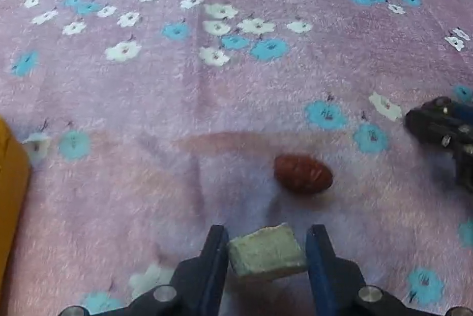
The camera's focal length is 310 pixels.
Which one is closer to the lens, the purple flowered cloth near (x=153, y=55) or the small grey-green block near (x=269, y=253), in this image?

The small grey-green block.

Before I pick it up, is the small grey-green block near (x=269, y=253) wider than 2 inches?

No.

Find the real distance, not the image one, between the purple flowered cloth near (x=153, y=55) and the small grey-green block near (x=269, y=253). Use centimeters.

15.6 centimeters.

